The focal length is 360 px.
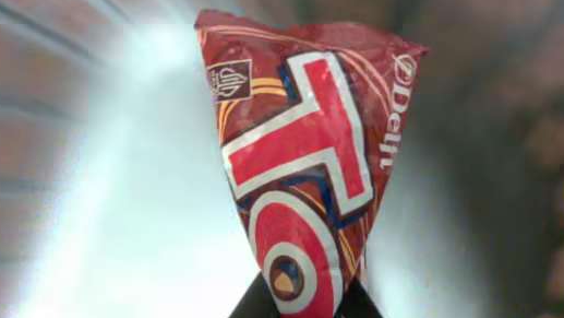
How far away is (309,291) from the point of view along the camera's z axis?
68 mm

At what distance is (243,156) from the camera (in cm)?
7.4

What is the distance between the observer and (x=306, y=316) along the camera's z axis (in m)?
0.068

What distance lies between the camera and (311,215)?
0.225 feet

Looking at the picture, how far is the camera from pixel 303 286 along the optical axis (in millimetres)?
68

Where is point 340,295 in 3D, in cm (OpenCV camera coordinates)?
(1.1, 2.6, 6.8)

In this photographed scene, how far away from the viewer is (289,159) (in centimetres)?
7.0

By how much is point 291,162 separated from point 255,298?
0.028 meters

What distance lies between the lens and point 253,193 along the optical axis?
73 millimetres

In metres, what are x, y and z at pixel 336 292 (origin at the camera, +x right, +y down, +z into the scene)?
(0.011, 0.026, 0.070)

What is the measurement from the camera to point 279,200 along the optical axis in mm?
70

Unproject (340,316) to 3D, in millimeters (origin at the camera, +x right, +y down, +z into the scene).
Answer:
(11, 28, 64)

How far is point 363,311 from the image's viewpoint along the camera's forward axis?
0.064 m
